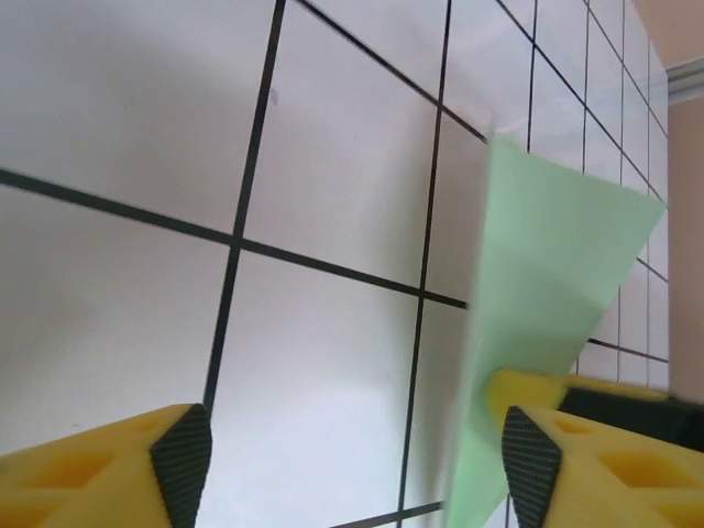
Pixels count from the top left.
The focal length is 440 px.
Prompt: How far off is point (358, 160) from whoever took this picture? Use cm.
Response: 19 cm

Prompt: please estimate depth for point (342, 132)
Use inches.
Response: 7 in

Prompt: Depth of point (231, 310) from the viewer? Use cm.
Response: 14 cm

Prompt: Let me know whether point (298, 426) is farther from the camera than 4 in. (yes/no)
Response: Yes

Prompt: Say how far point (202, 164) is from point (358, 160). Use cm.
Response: 7 cm

